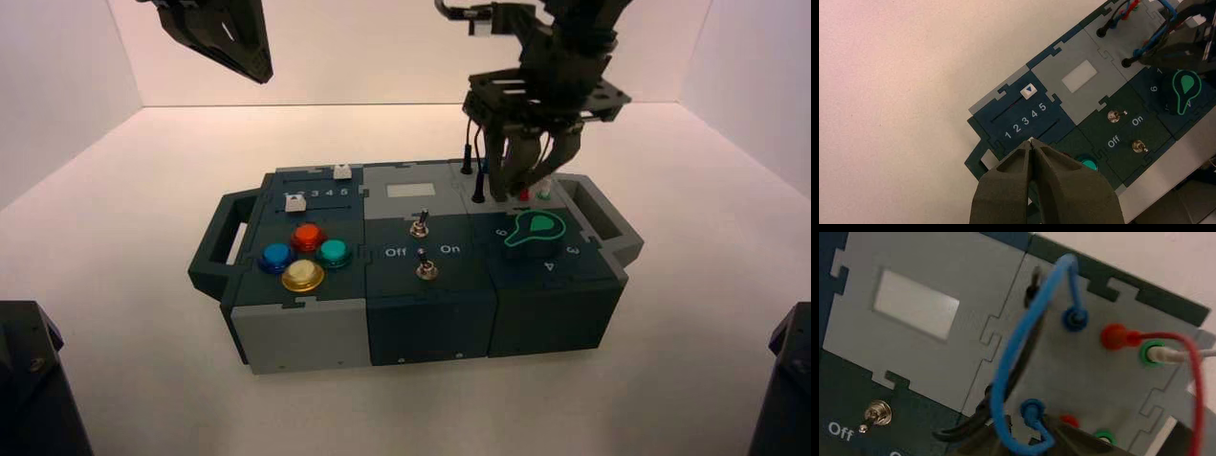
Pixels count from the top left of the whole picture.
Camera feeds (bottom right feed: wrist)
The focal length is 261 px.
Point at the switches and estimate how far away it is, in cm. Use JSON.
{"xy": [879, 414], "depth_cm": 16.3}
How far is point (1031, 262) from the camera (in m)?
0.138
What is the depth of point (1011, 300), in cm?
14.4
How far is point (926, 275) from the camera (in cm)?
14.7
